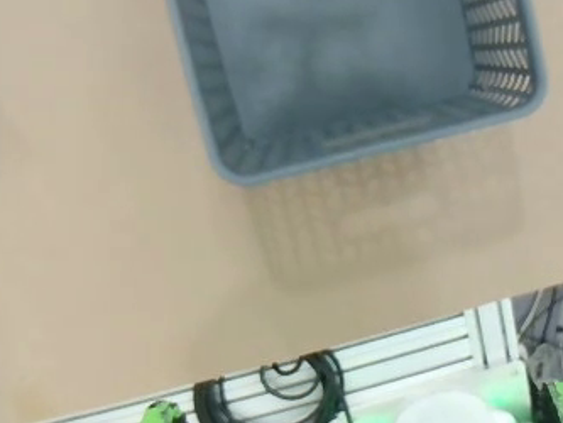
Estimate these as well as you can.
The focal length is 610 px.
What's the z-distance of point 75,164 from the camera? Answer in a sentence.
From the viewpoint of this photo, point 75,164 is 50.9cm away.
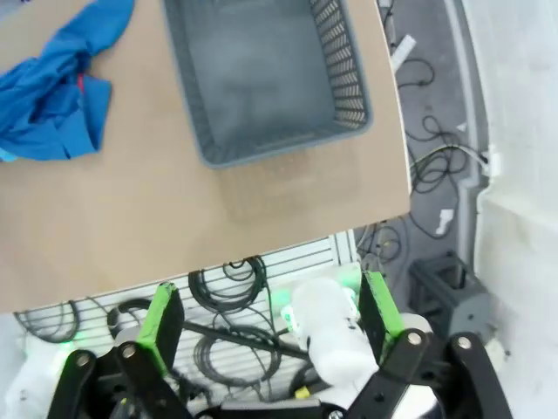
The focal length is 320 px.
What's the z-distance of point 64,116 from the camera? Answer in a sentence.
From the viewpoint of this photo, point 64,116 is 38.5cm away.
